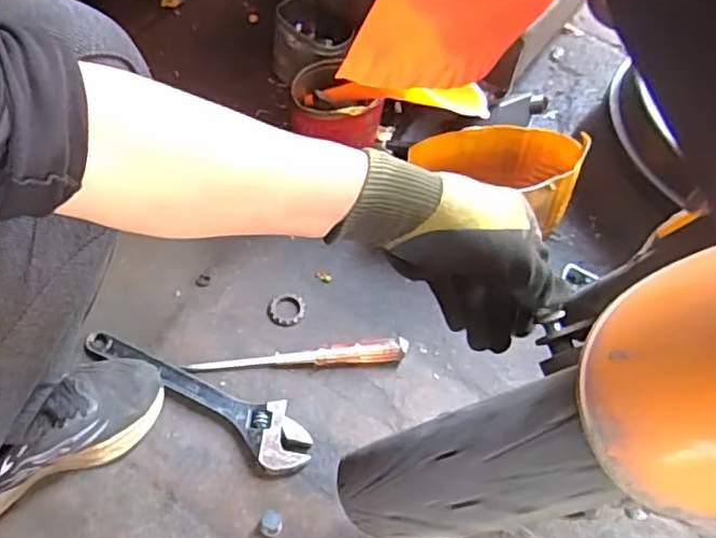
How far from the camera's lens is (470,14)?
0.498 feet

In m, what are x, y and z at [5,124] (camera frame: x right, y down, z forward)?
(-0.164, -0.067, 0.283)

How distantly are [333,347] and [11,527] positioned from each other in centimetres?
38.7

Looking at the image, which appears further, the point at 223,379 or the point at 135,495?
the point at 223,379

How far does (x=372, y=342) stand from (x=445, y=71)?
1.909 feet

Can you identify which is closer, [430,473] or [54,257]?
[430,473]

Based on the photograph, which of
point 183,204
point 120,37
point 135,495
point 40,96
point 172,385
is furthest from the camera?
point 172,385

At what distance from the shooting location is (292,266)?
81.6 cm

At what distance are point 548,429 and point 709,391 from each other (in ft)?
0.228

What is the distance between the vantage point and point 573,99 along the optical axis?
1069 millimetres

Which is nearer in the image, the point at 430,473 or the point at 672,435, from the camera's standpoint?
the point at 672,435

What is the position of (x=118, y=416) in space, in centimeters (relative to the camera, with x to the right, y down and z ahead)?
(-24.2, 15.0, 60.9)

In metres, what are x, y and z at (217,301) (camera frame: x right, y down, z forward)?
(-0.175, 0.041, 0.769)

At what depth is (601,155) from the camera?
0.916 metres

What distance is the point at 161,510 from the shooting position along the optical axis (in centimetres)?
61.0

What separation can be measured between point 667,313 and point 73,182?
0.285m

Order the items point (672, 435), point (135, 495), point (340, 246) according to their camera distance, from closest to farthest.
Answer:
point (672, 435) → point (135, 495) → point (340, 246)

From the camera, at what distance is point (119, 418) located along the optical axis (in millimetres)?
610

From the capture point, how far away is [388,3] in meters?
0.139

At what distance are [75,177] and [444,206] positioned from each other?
0.715ft

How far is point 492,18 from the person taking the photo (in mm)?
158

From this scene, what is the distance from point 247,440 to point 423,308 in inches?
10.93

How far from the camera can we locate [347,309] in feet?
2.590
